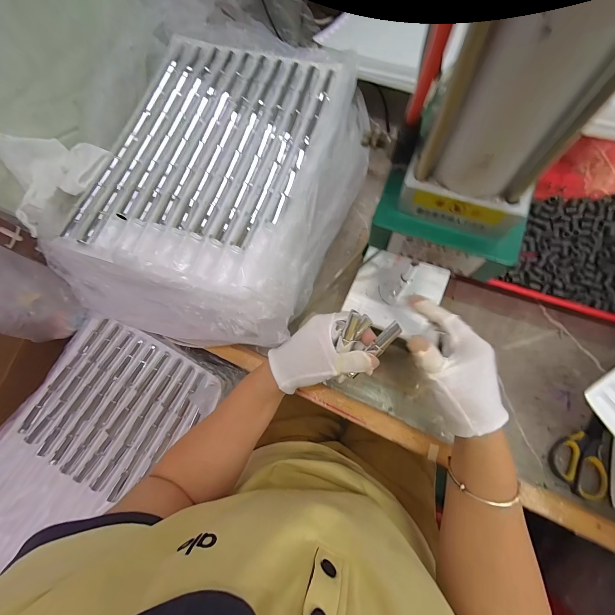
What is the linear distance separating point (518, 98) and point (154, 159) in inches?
17.96

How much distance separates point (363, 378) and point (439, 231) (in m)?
0.275

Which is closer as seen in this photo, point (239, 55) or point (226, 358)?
point (226, 358)

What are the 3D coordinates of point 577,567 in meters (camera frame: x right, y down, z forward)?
(0.623, 0.600, 0.659)

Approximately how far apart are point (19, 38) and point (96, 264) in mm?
296

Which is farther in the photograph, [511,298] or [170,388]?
[170,388]

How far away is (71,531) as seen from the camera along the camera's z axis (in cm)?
22.0

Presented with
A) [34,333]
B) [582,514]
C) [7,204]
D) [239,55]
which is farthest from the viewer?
[34,333]

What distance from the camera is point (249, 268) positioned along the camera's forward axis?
0.357 metres

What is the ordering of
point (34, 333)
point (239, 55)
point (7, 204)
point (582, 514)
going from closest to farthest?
1. point (582, 514)
2. point (7, 204)
3. point (239, 55)
4. point (34, 333)

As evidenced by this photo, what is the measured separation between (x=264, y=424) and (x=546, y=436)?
37.2 centimetres

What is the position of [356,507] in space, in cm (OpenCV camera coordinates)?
(5.0, 20.5, 29.3)

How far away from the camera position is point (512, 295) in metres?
0.441

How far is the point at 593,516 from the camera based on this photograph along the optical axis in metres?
0.338

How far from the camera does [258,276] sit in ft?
1.117

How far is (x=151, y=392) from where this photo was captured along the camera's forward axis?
1.688 ft

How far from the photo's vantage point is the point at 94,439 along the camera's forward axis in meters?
0.492

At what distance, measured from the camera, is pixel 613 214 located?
0.420 m

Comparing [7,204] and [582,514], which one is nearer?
[582,514]

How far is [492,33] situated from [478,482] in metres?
0.328

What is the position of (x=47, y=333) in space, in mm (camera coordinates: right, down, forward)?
(-520, 52, 570)

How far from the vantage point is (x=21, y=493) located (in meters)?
0.466

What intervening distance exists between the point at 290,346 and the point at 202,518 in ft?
0.559
